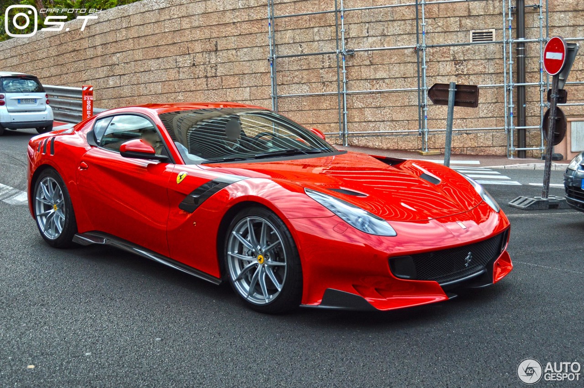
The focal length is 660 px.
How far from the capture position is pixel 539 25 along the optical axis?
15.4m

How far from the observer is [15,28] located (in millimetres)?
31734

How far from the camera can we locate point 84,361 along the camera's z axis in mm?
3338

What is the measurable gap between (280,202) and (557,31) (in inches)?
541

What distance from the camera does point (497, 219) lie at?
423cm

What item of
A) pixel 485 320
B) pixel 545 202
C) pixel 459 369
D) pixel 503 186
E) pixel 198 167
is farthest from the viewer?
pixel 503 186

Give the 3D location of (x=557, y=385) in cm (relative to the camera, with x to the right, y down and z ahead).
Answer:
(119, 86, 297)

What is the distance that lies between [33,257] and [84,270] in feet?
2.18

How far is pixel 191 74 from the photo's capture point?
1825 centimetres

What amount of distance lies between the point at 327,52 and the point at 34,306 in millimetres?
13189

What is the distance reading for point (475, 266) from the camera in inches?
156

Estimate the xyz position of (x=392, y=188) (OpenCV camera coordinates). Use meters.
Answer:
(0.64, -0.04, 4.23)

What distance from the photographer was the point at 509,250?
5609mm

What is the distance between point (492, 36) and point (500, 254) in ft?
41.4

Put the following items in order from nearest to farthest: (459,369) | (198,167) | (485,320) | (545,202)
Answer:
(459,369)
(485,320)
(198,167)
(545,202)

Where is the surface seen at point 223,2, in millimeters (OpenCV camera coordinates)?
(-1829, -5092, 17656)

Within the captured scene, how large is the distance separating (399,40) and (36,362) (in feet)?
46.2

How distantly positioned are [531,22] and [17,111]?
12792 mm

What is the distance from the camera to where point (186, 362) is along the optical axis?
331 cm

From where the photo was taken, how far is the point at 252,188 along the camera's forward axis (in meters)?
4.04

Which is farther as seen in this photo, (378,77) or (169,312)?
(378,77)

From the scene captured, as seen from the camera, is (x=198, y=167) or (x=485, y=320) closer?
(x=485, y=320)

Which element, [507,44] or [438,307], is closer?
[438,307]
